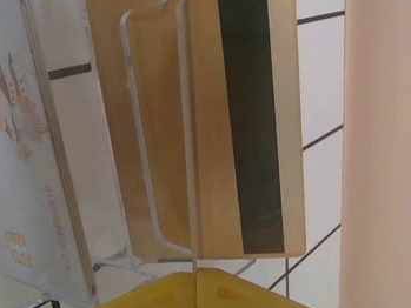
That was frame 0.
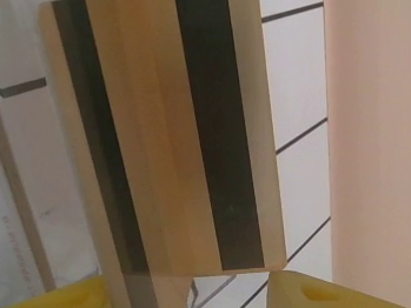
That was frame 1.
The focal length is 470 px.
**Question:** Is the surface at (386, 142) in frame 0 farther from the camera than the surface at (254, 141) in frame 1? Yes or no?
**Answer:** yes

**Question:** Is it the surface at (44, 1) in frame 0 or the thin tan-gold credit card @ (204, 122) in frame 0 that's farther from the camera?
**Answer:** surface at (44, 1) in frame 0

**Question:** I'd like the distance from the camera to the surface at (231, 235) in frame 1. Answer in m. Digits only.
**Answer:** 0.121

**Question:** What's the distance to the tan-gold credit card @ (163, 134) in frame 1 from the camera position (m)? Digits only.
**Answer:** 0.107

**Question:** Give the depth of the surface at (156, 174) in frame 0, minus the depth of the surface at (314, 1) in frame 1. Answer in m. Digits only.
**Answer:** -0.235

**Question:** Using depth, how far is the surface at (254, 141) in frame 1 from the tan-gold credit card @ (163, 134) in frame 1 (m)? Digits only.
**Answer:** 0.022

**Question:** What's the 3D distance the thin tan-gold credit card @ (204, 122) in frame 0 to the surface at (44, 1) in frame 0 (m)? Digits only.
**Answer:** 0.101

